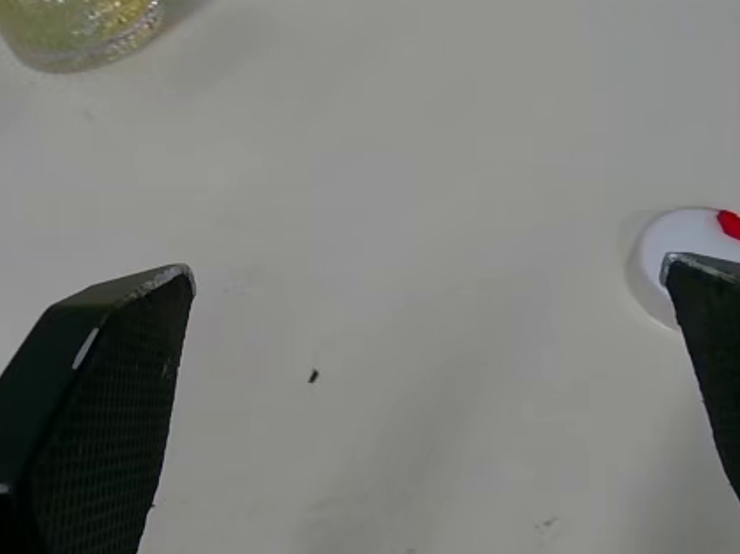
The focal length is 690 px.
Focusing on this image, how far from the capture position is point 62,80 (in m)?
0.269

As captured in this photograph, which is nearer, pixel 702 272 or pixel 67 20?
pixel 702 272

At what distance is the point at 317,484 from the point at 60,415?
0.378 feet

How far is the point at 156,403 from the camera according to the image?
8.7 cm

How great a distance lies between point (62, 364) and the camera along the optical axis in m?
0.066

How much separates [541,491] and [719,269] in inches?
3.47

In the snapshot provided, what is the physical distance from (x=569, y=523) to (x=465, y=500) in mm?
24

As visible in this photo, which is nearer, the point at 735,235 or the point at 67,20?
the point at 735,235

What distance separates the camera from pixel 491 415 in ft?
0.580

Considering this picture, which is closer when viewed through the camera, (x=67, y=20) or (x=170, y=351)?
(x=170, y=351)

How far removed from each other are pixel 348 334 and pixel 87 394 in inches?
5.06

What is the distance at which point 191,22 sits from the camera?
0.283 m

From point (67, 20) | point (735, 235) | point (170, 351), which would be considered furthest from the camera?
point (67, 20)

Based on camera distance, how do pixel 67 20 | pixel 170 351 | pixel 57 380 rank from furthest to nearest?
1. pixel 67 20
2. pixel 170 351
3. pixel 57 380

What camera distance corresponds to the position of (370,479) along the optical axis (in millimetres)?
170

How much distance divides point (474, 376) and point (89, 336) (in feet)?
0.420

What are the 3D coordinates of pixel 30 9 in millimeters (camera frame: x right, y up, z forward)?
(-129, 101, 253)

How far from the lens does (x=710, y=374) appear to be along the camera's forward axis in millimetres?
94

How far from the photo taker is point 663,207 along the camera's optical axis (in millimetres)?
209

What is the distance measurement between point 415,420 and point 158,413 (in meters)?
0.099

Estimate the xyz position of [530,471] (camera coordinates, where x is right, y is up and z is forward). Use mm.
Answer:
(38, -46, 167)

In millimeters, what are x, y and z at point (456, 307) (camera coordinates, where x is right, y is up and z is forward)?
(24, -8, 196)

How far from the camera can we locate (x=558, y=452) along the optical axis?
169 millimetres
